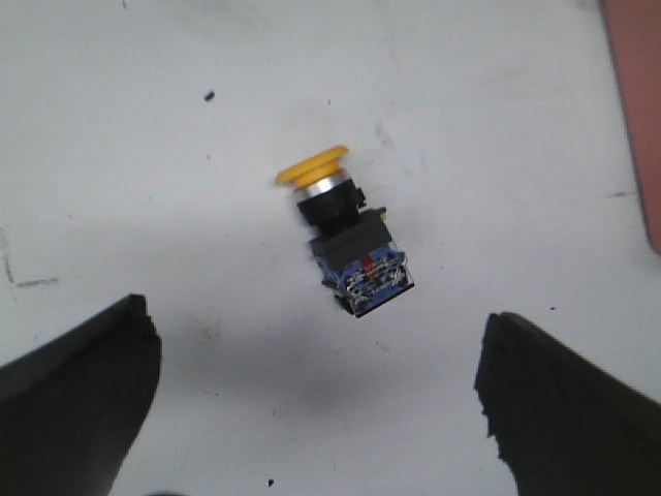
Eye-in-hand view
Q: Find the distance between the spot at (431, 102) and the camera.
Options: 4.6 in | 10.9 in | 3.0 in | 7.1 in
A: 10.9 in
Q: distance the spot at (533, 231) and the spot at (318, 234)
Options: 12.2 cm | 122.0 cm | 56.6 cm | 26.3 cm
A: 12.2 cm
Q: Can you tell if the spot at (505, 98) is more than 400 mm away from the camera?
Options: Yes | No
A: No
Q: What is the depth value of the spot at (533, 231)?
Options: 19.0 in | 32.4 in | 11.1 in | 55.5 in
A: 11.1 in
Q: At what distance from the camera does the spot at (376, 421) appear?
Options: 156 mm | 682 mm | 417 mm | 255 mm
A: 255 mm
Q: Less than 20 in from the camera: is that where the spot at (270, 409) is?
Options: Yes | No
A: Yes
